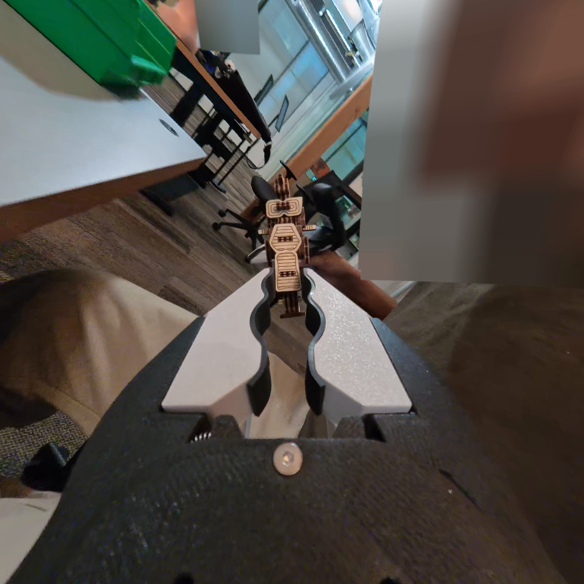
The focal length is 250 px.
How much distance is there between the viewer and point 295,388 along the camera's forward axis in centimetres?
35.2

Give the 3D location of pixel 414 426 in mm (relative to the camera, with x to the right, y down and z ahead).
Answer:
(30, 33, 60)

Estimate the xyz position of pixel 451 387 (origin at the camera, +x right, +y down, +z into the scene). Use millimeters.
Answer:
(120, 72, 185)

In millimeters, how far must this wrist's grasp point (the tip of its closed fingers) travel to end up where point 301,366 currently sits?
1717

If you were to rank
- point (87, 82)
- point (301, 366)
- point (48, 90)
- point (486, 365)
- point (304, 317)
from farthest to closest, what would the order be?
point (304, 317) → point (301, 366) → point (87, 82) → point (48, 90) → point (486, 365)

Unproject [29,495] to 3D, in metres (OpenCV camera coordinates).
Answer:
(-0.193, 0.150, 0.181)

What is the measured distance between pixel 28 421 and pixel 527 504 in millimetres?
381

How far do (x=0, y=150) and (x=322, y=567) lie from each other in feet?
0.770

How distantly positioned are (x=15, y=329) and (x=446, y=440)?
358 millimetres

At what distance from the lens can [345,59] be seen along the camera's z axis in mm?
4485

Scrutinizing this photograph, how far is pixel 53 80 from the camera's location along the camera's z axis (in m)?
0.233

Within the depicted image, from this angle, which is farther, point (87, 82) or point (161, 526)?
point (87, 82)

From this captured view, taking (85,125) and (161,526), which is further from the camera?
(85,125)

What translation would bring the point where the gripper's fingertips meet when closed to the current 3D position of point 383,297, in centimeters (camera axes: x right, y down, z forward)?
(17.2, 2.5, 30.7)

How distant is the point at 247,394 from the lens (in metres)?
0.068

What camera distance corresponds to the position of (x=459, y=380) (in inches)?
7.25

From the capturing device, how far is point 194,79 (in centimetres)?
132.9

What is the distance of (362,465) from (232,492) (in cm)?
2.6

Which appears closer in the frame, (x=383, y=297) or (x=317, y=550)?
(x=317, y=550)

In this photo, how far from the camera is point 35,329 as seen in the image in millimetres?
249

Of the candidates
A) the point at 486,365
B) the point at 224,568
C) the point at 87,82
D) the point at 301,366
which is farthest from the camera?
the point at 301,366

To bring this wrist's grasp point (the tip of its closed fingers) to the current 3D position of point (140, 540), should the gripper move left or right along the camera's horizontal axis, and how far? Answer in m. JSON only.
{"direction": "left", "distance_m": 0.025}

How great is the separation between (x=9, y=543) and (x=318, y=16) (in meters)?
6.833

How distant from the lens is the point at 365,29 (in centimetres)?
374.1

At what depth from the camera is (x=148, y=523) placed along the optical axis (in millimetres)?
42

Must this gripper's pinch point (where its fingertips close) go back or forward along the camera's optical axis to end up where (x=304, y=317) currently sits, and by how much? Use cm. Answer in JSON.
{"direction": "forward", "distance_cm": 228.6}
